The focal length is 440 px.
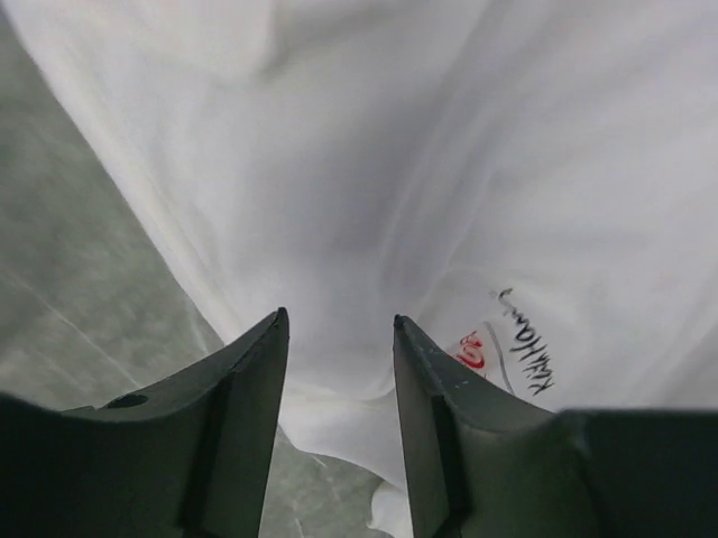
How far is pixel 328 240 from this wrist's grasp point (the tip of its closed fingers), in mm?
43

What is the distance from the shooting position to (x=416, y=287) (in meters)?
0.188

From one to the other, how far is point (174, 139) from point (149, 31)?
0.117 ft

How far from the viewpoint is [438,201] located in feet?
0.570

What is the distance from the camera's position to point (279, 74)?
155mm

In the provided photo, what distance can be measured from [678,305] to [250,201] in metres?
0.192

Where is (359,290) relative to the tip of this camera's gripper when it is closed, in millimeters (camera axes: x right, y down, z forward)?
(7, -10, 39)

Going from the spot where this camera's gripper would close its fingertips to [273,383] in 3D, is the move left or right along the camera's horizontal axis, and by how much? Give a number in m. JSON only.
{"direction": "left", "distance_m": 0.018}

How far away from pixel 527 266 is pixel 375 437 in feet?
0.367

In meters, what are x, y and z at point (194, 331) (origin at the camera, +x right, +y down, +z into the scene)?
(-0.072, 0.026, 0.194)

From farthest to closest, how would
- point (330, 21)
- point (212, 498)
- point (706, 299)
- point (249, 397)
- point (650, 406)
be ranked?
1. point (650, 406)
2. point (706, 299)
3. point (330, 21)
4. point (249, 397)
5. point (212, 498)

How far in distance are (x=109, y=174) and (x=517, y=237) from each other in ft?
0.536

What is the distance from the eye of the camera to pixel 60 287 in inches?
7.26

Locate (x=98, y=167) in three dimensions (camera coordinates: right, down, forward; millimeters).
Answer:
(-99, -40, 166)

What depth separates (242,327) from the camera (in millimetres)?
194

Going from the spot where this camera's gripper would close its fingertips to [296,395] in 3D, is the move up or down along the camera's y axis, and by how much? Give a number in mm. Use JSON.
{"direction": "down", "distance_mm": 41}

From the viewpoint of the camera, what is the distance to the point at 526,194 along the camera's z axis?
17.4 cm

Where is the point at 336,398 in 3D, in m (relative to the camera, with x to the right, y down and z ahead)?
(-0.010, 0.060, 0.210)

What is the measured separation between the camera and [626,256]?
0.185 metres

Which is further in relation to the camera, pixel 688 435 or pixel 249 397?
pixel 249 397

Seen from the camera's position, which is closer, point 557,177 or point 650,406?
point 557,177

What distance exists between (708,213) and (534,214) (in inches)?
2.88

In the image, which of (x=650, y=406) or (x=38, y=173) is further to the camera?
(x=650, y=406)

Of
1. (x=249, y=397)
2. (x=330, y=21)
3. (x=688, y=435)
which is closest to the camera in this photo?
(x=688, y=435)

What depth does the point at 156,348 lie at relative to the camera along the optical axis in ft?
0.645

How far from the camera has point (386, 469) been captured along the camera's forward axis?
0.229 meters

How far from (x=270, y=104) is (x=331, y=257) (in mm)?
63
